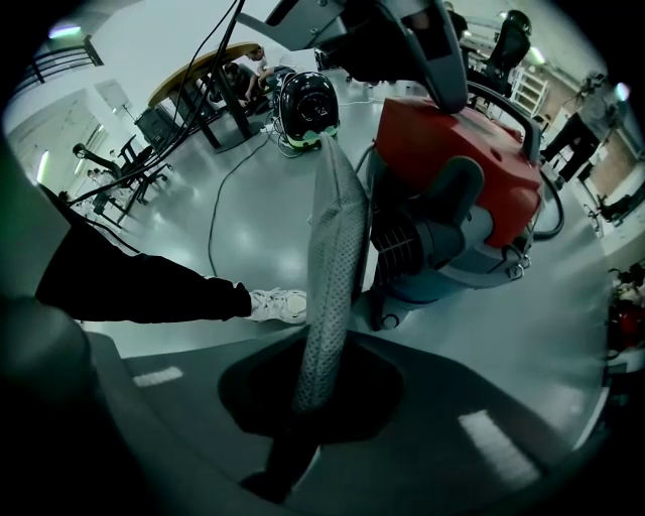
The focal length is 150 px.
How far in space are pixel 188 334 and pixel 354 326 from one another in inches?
27.11

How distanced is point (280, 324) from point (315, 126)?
0.915m

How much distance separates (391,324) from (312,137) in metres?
0.906

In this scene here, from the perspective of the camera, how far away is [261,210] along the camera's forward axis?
0.680 m

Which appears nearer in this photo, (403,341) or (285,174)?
(403,341)

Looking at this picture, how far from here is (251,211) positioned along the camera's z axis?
69.0 centimetres

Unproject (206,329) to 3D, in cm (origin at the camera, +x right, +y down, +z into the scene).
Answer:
(-46.8, 31.1, 48.7)

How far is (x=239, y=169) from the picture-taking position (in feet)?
2.891

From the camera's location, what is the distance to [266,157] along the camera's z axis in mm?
869

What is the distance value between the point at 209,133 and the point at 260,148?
78.2cm

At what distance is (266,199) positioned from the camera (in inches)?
27.71

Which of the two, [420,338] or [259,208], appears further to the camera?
[259,208]

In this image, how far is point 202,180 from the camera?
952 millimetres

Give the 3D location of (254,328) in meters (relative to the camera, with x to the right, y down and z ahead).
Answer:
(-0.235, 0.265, 0.472)

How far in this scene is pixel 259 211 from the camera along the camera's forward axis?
26.71 inches

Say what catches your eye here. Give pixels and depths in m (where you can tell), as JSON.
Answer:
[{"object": "red vacuum cleaner", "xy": [454, 170]}, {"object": "floor", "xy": [252, 232], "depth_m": 0.635}]

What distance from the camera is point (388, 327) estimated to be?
0.336 meters

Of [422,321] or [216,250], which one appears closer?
[422,321]
